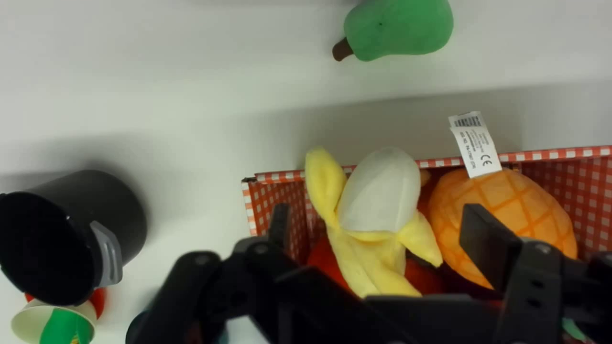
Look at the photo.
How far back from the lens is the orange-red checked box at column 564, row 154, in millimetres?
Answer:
approx. 236 mm
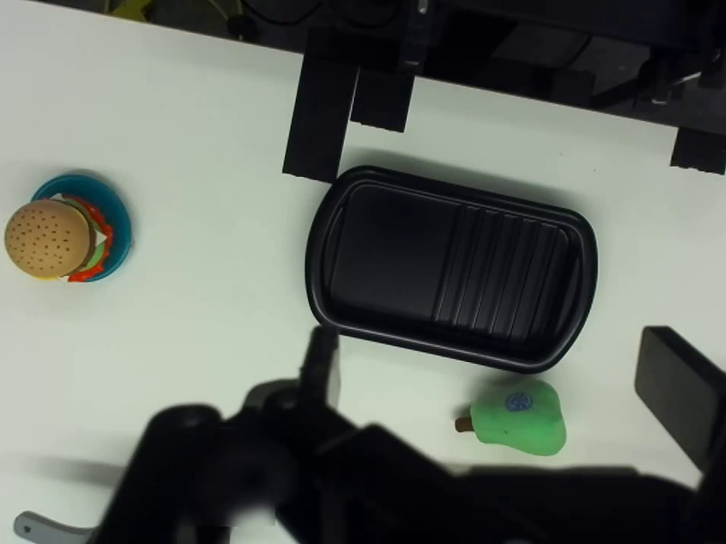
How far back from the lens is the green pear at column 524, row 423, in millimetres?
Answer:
approx. 485 mm
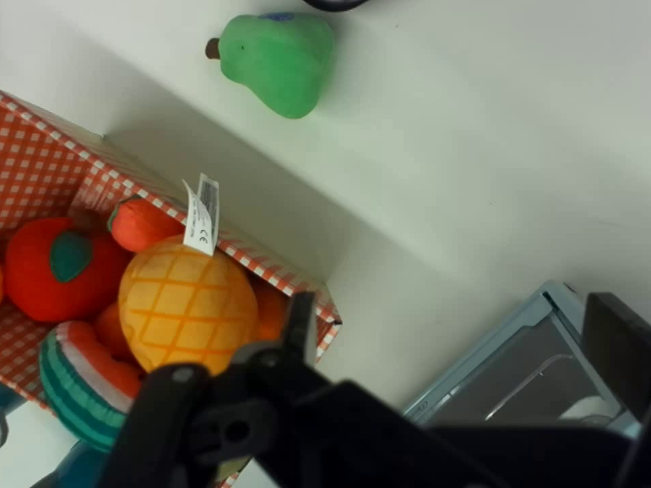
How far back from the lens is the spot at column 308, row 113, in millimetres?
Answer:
approx. 345 mm
